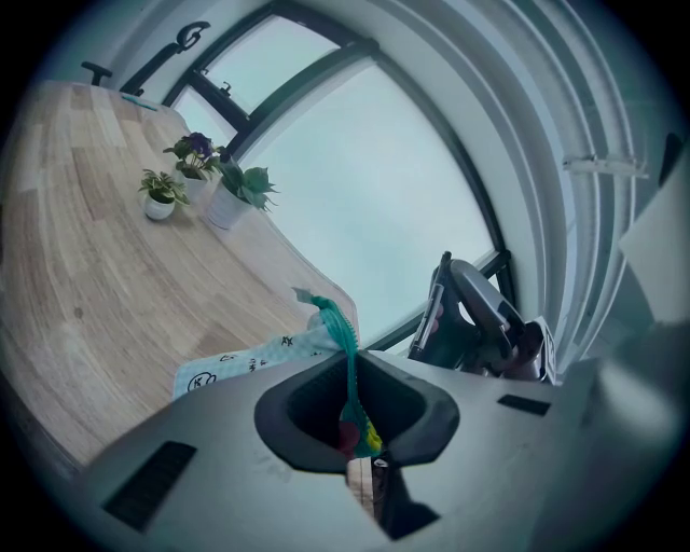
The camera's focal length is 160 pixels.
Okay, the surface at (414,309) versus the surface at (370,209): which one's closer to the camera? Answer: The surface at (370,209) is nearer the lens.
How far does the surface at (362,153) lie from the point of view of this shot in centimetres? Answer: 80.5 centimetres, roughly.
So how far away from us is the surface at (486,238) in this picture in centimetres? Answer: It's about 100.9 centimetres away.
